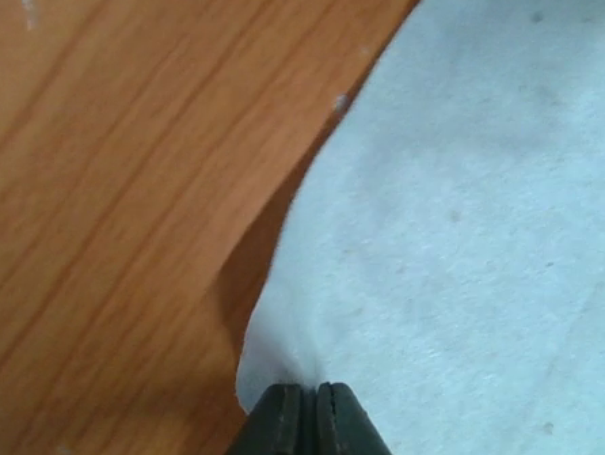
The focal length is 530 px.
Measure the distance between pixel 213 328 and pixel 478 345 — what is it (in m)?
0.05

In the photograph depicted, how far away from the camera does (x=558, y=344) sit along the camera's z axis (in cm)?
11.2

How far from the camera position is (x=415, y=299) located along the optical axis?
0.10m

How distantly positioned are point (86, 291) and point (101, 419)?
22 millimetres

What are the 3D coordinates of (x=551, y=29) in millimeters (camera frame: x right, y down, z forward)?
(50, -40, 106)

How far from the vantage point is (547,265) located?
0.360 feet

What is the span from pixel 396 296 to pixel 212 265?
3.6cm

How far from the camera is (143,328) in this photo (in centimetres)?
9.0

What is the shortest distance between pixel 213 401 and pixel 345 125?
55mm

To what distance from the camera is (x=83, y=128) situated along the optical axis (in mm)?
85

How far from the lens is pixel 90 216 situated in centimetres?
8.6

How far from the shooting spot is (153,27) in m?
0.09

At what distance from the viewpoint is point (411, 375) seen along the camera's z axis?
0.10 metres

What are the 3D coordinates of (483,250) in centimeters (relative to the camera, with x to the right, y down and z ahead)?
(3.6, 0.5, 10.5)

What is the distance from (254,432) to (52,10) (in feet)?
0.23

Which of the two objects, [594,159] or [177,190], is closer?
[177,190]

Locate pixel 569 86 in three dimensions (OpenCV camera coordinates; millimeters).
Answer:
(54, -29, 108)

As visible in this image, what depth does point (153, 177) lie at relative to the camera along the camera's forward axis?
88 millimetres

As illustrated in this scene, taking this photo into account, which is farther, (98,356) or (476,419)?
(476,419)

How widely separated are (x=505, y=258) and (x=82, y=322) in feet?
0.26

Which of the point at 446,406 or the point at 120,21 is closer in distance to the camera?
the point at 120,21
